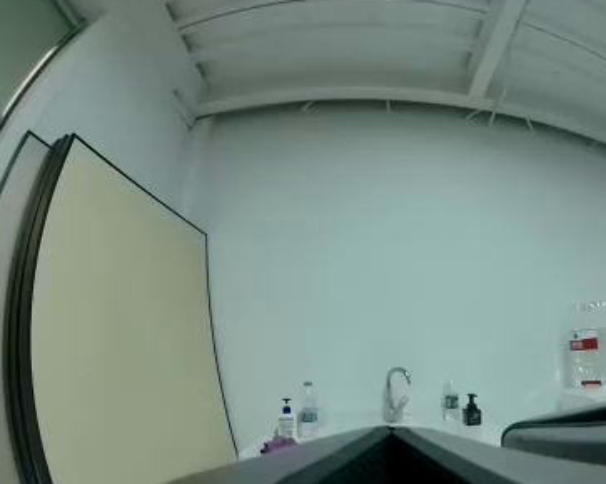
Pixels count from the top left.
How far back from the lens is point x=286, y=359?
1.219 m.
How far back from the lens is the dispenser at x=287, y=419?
0.833 m.
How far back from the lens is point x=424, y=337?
1.074 m.
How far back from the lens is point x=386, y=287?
1.229 m.
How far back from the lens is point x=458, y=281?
1.138 m.
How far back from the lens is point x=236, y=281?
1.467 m.
